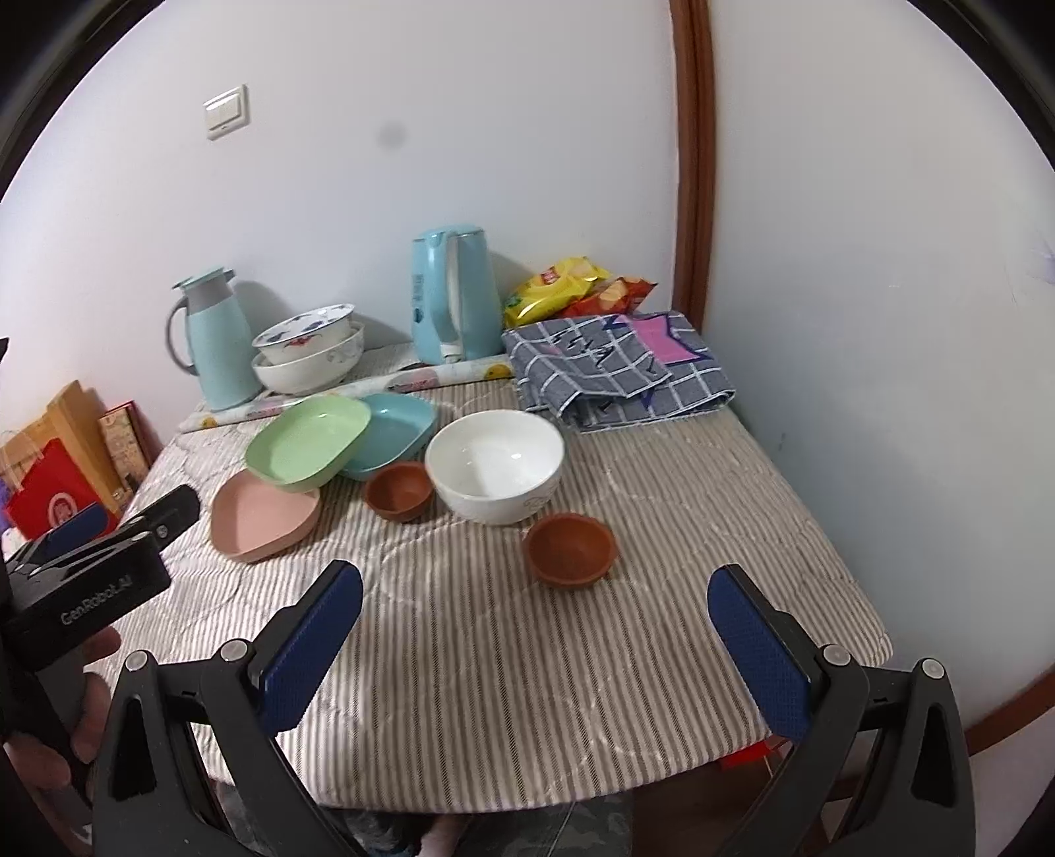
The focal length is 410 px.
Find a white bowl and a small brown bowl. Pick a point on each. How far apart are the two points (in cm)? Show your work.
White bowl: at (492, 465), depth ~ 40.0 cm
Small brown bowl: at (569, 548), depth ~ 33.0 cm
Difference across the image ~ 9.6 cm
Depth difference = 40.0 - 33.0 = 7.0 cm
Straight-line distance = sqrt(difference across the image**2 + depth difference**2) = sqrt(9.6**2 + 7.0**2) = 11.9 cm
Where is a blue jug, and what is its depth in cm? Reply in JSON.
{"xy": [455, 304], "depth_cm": 53.0}
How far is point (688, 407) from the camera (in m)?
0.478
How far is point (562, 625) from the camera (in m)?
0.287
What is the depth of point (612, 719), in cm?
22.7
